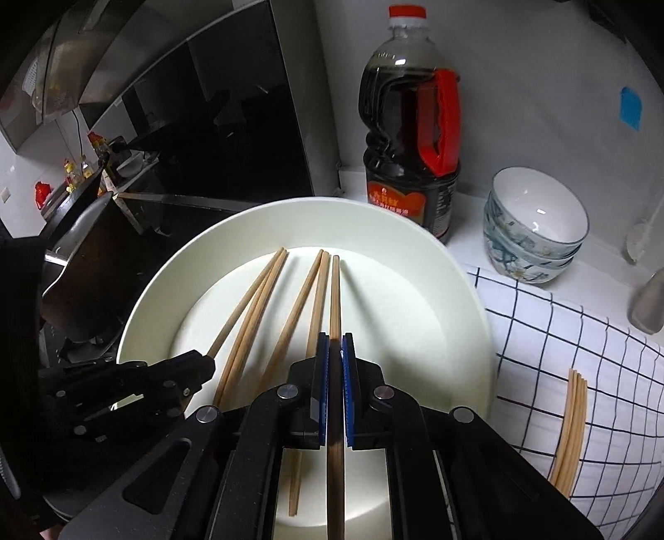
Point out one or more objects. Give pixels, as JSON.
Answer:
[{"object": "checked cloth", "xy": [582, 332]}]

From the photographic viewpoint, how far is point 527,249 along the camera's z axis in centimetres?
17.9

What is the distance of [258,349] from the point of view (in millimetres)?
208

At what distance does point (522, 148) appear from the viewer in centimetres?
20.3

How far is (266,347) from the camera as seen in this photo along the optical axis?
20.9 centimetres

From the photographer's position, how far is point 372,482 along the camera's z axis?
136 millimetres

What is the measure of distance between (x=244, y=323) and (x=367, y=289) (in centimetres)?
11.5

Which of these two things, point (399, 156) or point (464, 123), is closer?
point (399, 156)

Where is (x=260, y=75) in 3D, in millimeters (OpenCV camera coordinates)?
(-77, -219, 195)

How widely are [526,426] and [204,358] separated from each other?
26.6 centimetres

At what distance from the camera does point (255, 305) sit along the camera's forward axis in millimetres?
228

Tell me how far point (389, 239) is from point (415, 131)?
10.0 centimetres

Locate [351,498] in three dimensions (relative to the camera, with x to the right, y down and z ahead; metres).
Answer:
(0.012, 0.149, 0.130)

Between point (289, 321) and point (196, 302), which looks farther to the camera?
point (196, 302)

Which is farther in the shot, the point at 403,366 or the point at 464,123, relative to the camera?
the point at 464,123

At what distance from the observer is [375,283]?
0.233 meters

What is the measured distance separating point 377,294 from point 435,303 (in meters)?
0.053

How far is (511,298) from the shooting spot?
0.211 meters
